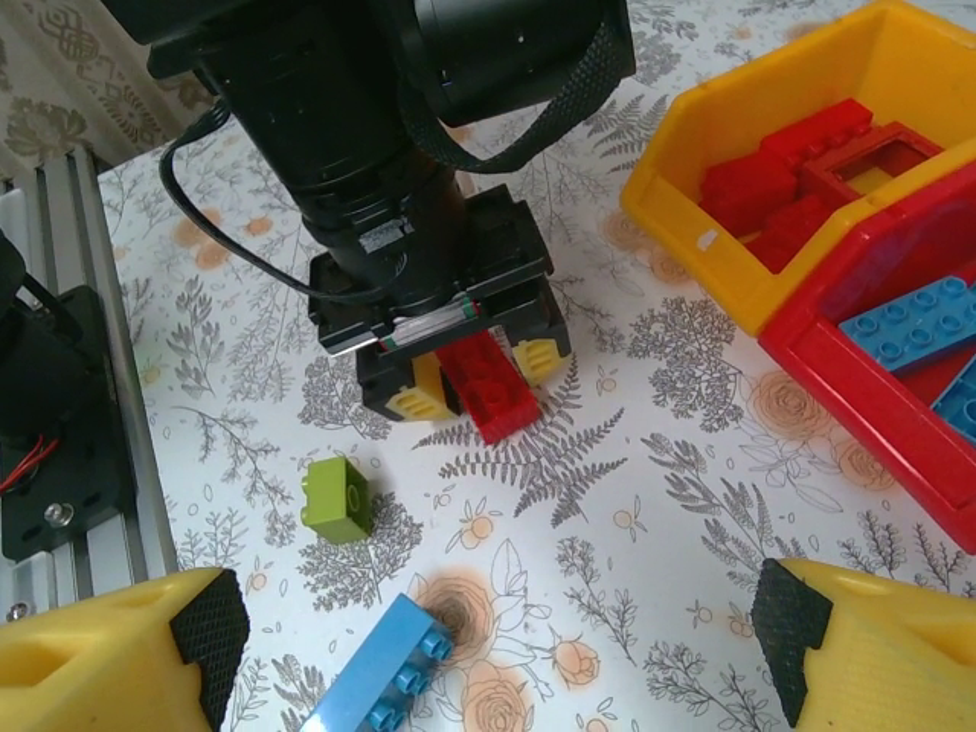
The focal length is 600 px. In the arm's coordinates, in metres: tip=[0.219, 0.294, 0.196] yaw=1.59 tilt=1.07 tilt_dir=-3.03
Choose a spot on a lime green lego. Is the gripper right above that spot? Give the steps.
Lime green lego: at (337, 511)
Going straight down, the gripper lands at: (574, 711)
Gap right in the picture ~ -0.097 m
Gap up in the picture ~ 0.081 m
Picture right, in the arm's axes = (cos(yaw), sin(yaw)) = (cos(1.59), sin(1.59)) = (-0.019, 1.000)
Picture up, in the arm's axes = (-sin(yaw), cos(yaw)) = (-1.000, -0.019)
Move = gap right * picture right + gap up * picture up = -0.097 * (-0.019, 1.000) + 0.081 * (-1.000, -0.019) = (-0.079, -0.099) m
Goal = tip + move = (0.219, 0.294) + (-0.079, -0.099) = (0.140, 0.195) m
Length of the move = sqrt((-0.079)**2 + (-0.099)**2) = 0.127 m
Lined up (within 0.02 m)? 0.127 >= 0.02, so no
